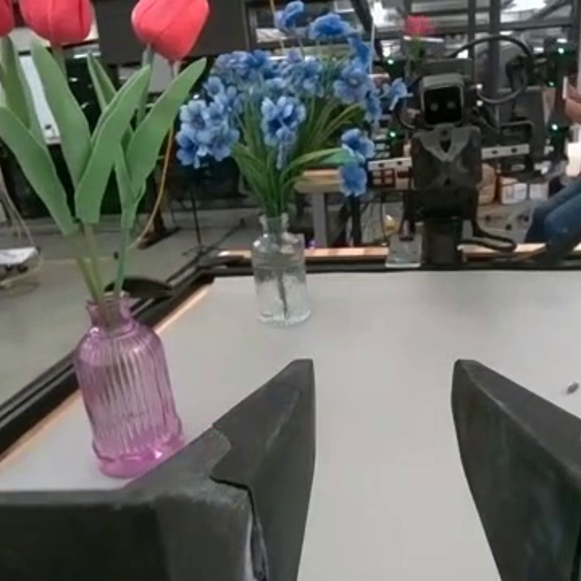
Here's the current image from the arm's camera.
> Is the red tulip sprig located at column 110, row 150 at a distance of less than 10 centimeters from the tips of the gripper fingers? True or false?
false
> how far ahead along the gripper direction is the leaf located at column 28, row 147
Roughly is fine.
Around 20 centimeters forward.
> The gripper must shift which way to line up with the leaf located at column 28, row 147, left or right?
The answer is left.
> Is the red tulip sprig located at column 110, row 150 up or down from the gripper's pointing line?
Shift up.
